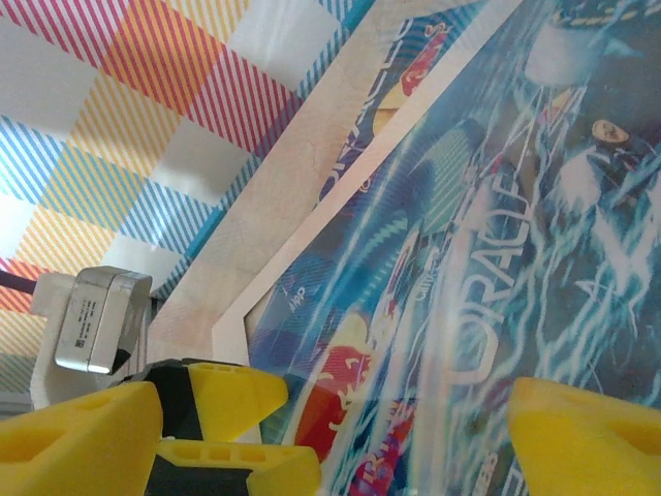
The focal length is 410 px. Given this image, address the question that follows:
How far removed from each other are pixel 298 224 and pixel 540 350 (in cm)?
20.5

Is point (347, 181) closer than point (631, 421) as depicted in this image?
No

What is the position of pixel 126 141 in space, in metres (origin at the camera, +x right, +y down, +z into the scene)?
(-0.215, -0.117, 0.434)

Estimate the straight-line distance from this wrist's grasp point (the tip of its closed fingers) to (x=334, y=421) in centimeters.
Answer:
14.1

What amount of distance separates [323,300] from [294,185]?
0.12 metres

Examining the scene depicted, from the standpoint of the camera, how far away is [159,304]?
556 mm

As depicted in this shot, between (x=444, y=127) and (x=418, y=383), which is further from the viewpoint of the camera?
(x=444, y=127)

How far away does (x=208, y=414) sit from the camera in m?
0.24

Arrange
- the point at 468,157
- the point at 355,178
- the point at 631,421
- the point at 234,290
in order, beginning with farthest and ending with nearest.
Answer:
the point at 234,290 > the point at 355,178 > the point at 468,157 > the point at 631,421

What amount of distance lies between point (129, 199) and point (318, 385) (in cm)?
35.7

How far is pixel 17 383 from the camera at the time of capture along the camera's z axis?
599mm

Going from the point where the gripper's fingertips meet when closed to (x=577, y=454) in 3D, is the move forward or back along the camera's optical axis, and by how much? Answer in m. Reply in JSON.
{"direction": "back", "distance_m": 0.024}

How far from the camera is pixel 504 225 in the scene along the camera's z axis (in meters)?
0.18

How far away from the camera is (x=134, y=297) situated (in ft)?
0.52

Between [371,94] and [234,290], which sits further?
[234,290]

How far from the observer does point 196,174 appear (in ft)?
1.58

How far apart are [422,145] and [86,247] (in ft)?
1.46

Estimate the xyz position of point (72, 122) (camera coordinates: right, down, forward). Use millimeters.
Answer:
(-256, -129, 407)

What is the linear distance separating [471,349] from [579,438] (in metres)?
0.11

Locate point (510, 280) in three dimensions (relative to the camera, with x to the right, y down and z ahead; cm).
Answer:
(7.9, 1.3, 17.3)

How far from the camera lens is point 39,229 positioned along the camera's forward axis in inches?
18.43

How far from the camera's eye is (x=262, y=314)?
314mm

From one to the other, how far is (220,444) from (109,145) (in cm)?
39.0

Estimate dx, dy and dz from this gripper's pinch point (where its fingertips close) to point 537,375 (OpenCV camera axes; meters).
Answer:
(0.079, 0.013, 0.059)

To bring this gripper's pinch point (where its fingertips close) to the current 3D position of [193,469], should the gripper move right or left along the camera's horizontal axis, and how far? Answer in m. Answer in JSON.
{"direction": "left", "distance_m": 0.044}

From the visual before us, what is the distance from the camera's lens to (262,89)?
0.44 metres

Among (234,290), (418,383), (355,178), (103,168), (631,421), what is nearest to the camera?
(631,421)
